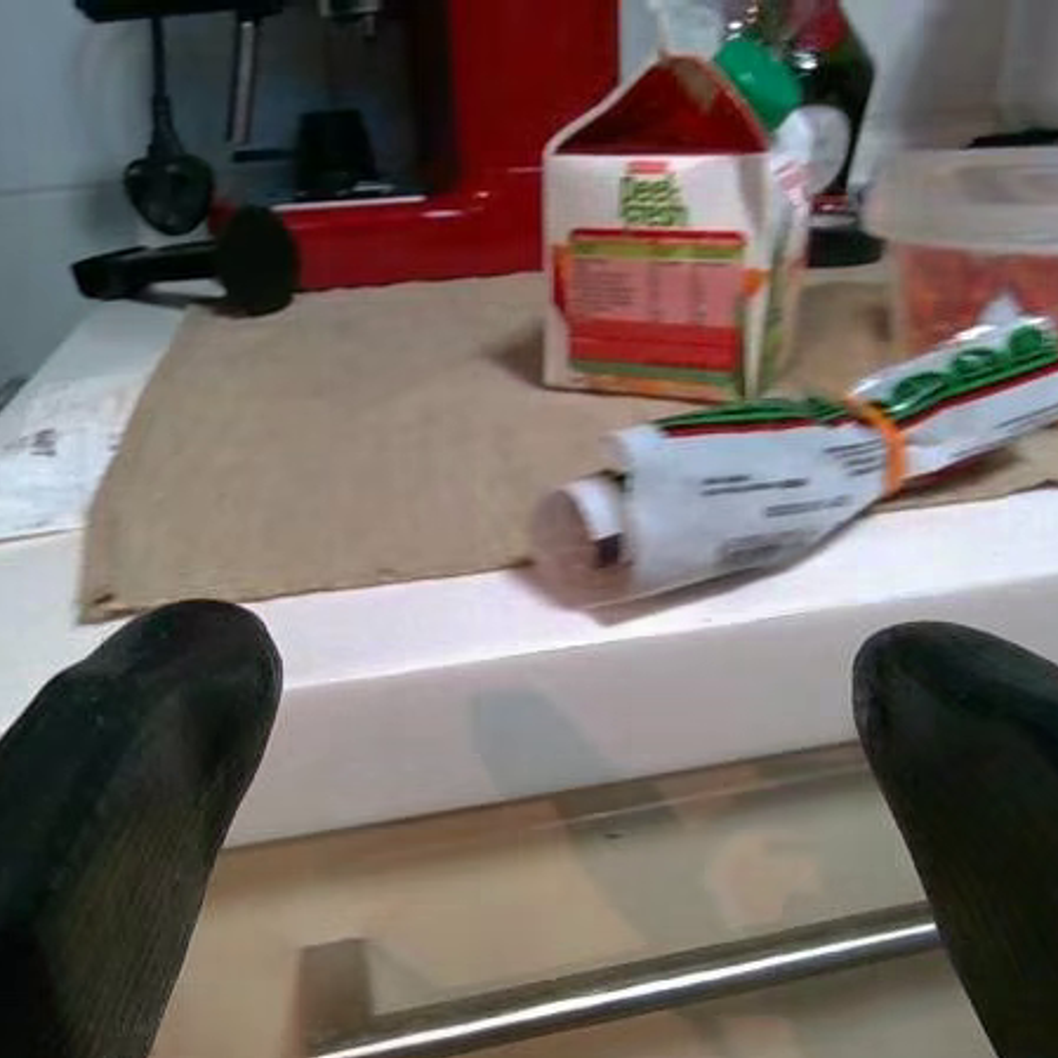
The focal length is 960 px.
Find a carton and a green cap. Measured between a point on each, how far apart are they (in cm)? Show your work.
Carton: at (677, 217), depth: about 27.7 cm
Green cap: at (771, 88), depth: about 27.8 cm
Difference in the image plane: about 4.8 cm
Depth difference = 27.8 - 27.7 = 0.1 cm
Total distance = sqrt(difference in the image plane^2 + depth difference^2) = sqrt(4.8^2 + 0.1^2) = 4.8 cm
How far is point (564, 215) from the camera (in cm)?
29.1
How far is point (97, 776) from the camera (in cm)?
6.5
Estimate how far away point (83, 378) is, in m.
0.35
